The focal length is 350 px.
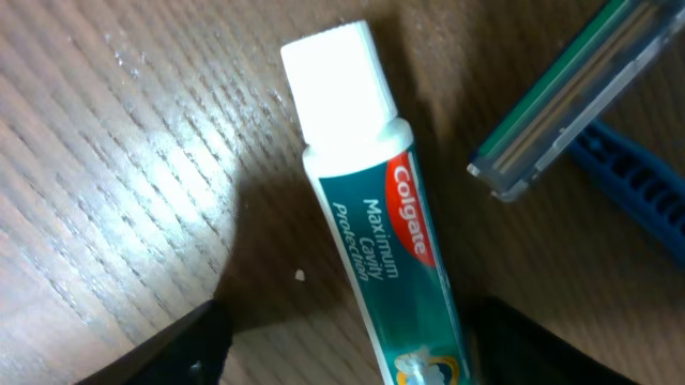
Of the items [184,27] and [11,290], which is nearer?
[184,27]

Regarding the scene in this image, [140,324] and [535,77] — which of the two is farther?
[140,324]

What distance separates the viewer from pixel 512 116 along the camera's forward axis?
70 millimetres

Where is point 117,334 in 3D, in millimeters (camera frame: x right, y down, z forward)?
(-65, 40, 98)

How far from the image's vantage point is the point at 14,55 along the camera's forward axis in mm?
74

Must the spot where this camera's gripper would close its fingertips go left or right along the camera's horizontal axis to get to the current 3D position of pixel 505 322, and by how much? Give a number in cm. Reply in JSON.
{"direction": "right", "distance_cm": 3.5}

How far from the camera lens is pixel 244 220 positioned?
0.285ft

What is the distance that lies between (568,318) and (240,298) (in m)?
0.092

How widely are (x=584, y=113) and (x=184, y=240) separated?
9.3cm

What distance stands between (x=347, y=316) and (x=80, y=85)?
0.281 ft

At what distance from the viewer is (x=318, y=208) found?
8.6 centimetres

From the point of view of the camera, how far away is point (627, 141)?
0.077 m

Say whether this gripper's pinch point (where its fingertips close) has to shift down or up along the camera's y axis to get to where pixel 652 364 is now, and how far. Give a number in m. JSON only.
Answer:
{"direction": "down", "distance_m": 0.017}

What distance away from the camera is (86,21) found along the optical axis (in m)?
0.072

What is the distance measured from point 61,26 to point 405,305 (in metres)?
0.093

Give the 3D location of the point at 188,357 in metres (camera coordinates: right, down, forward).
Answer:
(-0.031, 0.033, 0.069)

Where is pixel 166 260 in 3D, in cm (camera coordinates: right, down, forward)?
(-4.7, 1.8, 9.1)

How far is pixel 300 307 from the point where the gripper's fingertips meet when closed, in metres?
0.012

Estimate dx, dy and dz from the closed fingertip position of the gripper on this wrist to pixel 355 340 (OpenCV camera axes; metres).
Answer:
(0.004, 0.009, 0.004)

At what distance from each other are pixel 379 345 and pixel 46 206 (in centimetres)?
8.8

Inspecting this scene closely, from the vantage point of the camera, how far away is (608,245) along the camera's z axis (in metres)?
0.090

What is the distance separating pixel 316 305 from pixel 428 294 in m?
0.035

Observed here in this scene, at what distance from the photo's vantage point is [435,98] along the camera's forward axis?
0.254 feet

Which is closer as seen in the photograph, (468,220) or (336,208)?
(336,208)

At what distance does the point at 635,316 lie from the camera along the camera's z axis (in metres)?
0.097
